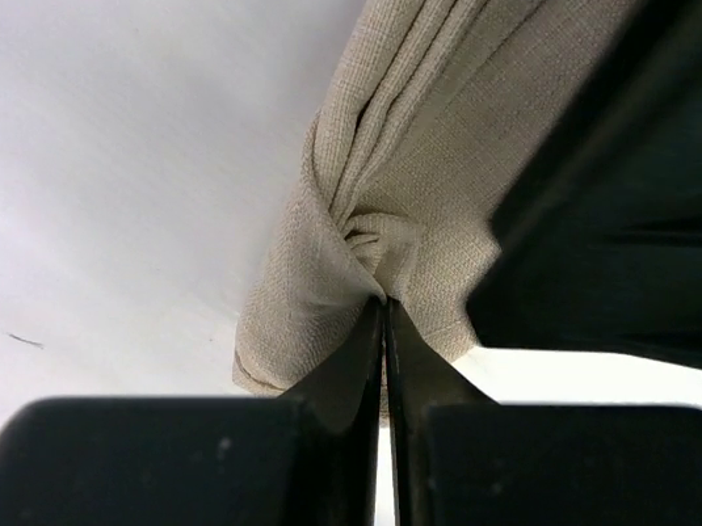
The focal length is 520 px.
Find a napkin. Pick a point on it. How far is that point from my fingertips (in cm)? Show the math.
Where the fingertips would meet: at (382, 314), depth: about 14.9 cm
Napkin: at (406, 131), depth: about 12.6 cm
Ahead = object depth - fingertip depth = 12.6 - 14.9 = -2.3 cm
Right of the fingertips: about 0.6 cm
Down from the fingertips: about -4.7 cm
Total distance = sqrt(ahead^2 + right^2 + down^2) = sqrt((-2.3)^2 + 0.6^2 + (-4.7)^2) = 5.3 cm
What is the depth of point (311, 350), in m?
0.143
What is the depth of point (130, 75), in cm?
13.3
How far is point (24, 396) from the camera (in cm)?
19.5
